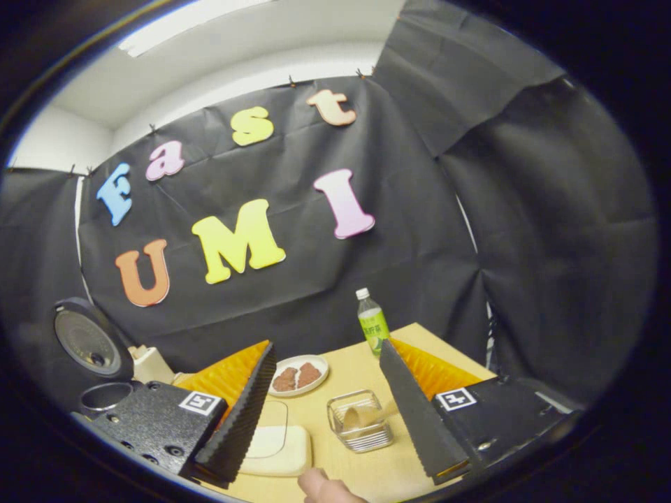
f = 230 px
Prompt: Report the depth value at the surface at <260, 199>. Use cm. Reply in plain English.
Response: The distance between the lens and the surface at <260, 199> is 89.0 centimetres.

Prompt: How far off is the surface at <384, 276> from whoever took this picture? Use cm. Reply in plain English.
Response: The surface at <384, 276> is at a depth of 85.8 centimetres.

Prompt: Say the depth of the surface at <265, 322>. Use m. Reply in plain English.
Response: The estimated depth of the surface at <265, 322> from the camera is 0.819 metres.

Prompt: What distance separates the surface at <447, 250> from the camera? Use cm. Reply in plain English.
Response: The surface at <447, 250> sits 84.2 centimetres from the camera.

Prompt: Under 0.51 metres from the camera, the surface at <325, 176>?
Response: No

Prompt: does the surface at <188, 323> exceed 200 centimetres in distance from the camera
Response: No

